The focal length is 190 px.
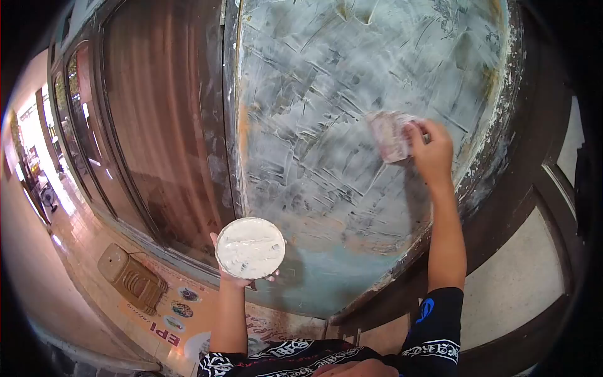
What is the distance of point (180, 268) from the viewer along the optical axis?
1261 mm

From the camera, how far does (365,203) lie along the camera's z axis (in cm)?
48.4

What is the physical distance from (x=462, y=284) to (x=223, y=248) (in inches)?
20.93

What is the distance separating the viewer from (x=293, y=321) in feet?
4.244

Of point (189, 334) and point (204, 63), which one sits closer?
point (204, 63)

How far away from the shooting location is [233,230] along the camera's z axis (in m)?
0.426

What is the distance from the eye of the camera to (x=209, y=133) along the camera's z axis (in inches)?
18.24

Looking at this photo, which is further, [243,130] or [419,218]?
[419,218]

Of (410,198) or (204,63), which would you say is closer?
(204,63)

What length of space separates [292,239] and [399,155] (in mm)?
437

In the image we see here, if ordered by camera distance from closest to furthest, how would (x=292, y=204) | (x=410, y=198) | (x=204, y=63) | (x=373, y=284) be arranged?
(x=204, y=63) < (x=410, y=198) < (x=292, y=204) < (x=373, y=284)

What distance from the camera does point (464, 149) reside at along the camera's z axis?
1.013 feet

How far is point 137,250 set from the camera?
1.537 m

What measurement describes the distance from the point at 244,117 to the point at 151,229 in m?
1.115

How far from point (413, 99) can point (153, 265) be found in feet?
7.057

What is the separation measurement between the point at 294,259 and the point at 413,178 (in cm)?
53.7

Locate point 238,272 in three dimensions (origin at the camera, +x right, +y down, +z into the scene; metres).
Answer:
(-0.115, 0.167, 0.364)

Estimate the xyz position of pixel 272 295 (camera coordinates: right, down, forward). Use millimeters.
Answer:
(-140, 663, 1104)

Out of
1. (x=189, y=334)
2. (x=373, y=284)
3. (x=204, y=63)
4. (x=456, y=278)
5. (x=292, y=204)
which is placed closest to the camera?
(x=456, y=278)

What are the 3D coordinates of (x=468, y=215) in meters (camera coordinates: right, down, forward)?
(0.465, 0.062, 0.354)

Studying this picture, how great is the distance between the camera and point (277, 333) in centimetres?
118.1

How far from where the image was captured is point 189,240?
1568mm

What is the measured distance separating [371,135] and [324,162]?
0.414 ft
